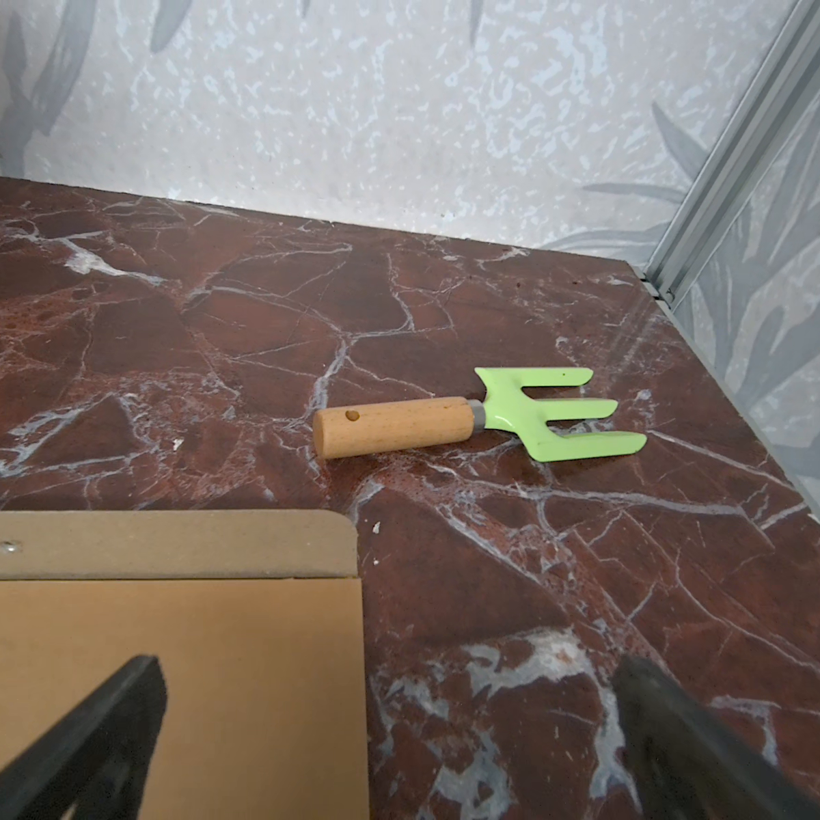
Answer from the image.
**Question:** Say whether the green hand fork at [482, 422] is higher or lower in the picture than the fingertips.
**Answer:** Higher

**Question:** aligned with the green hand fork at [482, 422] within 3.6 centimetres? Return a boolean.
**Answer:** False

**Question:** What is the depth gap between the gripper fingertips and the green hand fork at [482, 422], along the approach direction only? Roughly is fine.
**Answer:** Around 15 centimetres

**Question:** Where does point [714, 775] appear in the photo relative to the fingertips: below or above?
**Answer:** Below

